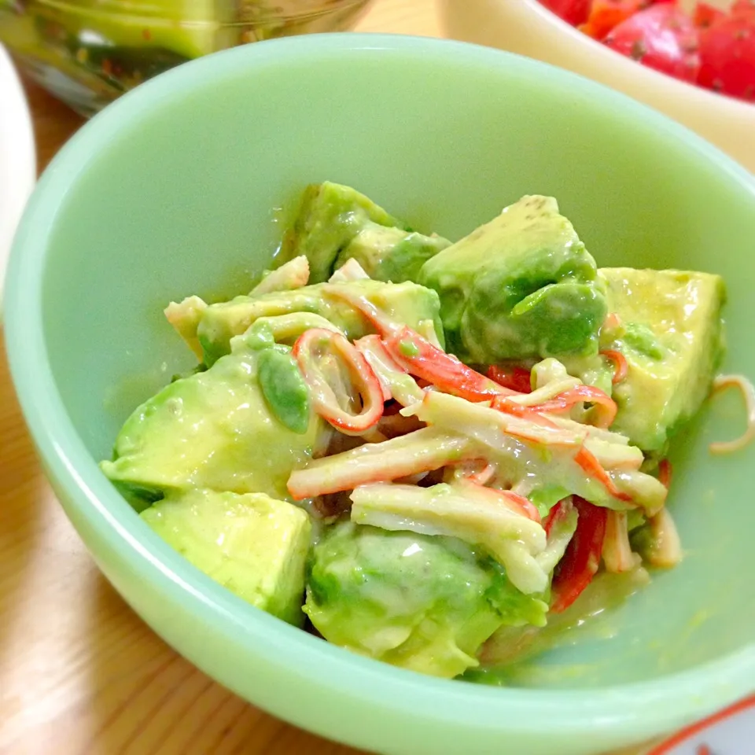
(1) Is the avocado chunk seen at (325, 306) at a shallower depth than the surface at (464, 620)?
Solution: no
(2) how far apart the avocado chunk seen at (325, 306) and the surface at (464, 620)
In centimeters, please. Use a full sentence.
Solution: The 3D distance between the avocado chunk seen at (325, 306) and the surface at (464, 620) comes to 5.5cm.
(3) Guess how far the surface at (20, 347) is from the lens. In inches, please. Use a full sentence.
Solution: The surface at (20, 347) lies at roughly 6.9in from the camera.
